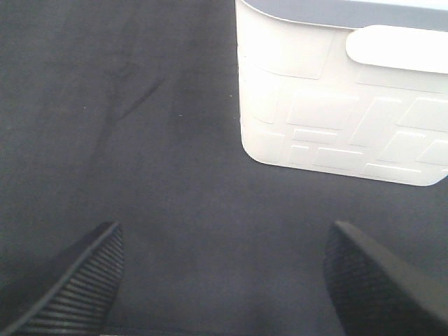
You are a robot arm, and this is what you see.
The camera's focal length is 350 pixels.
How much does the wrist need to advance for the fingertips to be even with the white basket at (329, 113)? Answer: Approx. 16.6 cm
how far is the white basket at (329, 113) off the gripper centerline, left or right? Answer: Right 8.6 cm
